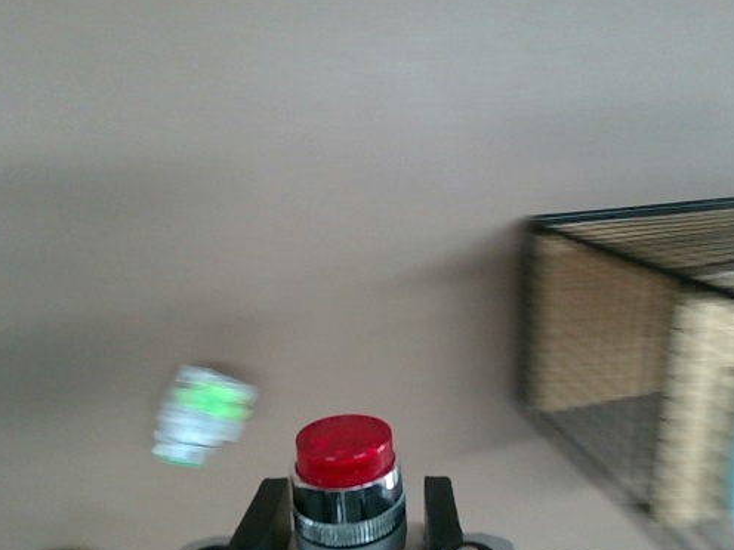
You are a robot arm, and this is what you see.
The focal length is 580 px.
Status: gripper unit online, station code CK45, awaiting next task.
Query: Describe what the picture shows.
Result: A red-topped, shiny metallic cylinder sits between two dark gripper fingers above a plain greyish surface, with a blurry pale and green item on the left and a dark-framed mesh container on the right.
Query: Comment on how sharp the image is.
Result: Much of the scene is blurred, while the part nearest the camera at the bottom is sharper.
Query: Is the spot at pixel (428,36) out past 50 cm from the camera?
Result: No.
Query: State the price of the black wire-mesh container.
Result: Can't tell from the photo.
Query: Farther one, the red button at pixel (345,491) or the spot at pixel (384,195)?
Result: The spot at pixel (384,195).
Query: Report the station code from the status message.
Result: The station code is CK45.
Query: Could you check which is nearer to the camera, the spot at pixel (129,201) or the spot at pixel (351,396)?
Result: The spot at pixel (129,201).
